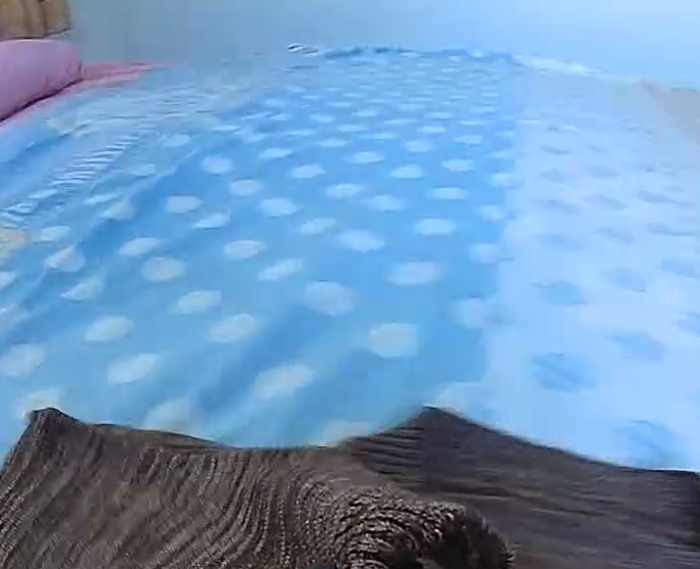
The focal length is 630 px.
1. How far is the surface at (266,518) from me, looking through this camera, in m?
The surface at (266,518) sits about 0.201 meters away.
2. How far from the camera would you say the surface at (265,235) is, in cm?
I'd say 45.5 centimeters.
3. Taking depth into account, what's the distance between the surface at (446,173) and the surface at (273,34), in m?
1.777 meters or so.
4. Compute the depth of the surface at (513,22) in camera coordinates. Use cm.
189.4 centimeters, roughly.
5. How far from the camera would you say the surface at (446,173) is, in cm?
54.6 centimeters or so.
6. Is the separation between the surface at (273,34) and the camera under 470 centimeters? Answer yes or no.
Yes
